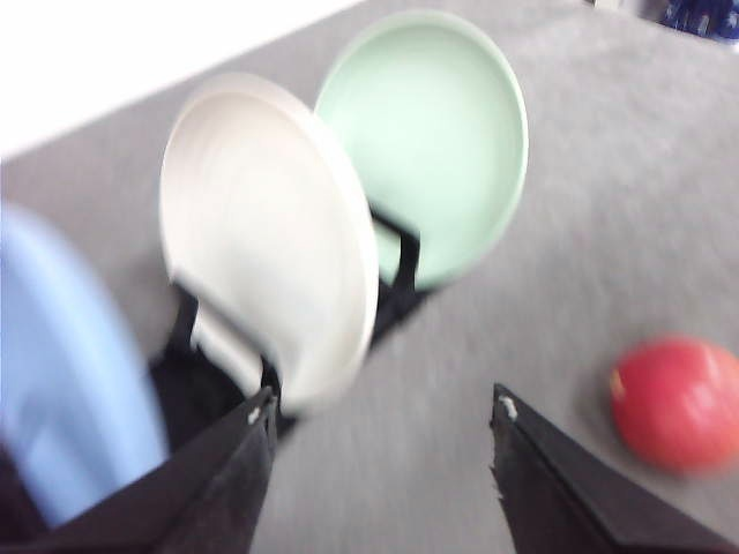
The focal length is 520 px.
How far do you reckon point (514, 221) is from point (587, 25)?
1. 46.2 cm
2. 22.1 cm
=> 1
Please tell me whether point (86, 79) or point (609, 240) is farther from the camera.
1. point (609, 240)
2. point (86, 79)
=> 2
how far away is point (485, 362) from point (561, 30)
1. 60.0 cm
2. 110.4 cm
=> 1
